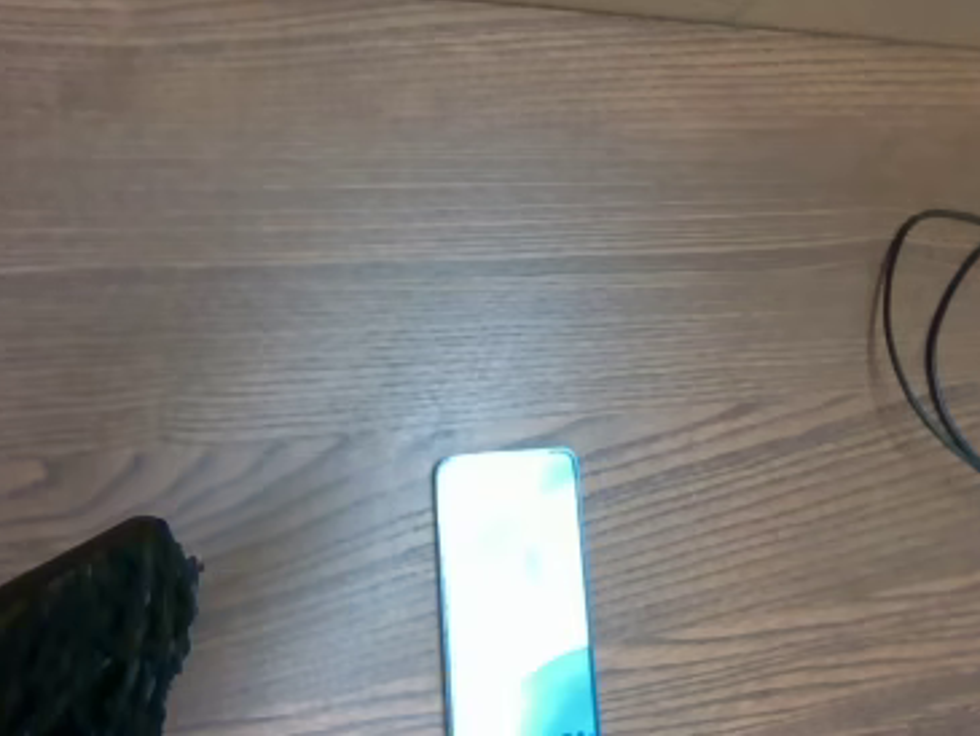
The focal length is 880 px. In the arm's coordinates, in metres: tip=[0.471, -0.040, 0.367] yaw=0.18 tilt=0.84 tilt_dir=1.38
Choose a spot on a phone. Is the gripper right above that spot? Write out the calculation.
Phone: at (508, 492)
Where the gripper would land: (317, 536)
Gap right in the image ≈ 0.093 m
Gap up in the image ≈ 0.024 m
Image right, in the arm's axes = (cos(yaw), sin(yaw)) = (cos(0.18), sin(0.18)) = (0.984, 0.179)
Image up, in the arm's axes = (-sin(yaw), cos(yaw)) = (-0.179, 0.984)
Move = gap right * image right + gap up * image up = 0.093 * (0.984, 0.179) + 0.024 * (-0.179, 0.984) = (0.087, 0.040) m
New position = tip + move = (0.471, -0.040) + (0.087, 0.040) = (0.558, 0.000) m
Length of the move = sqrt(0.087^2 + 0.040^2) = 0.096 m
Lined up (within 0.02 m)? 0.096 >= 0.02, so no
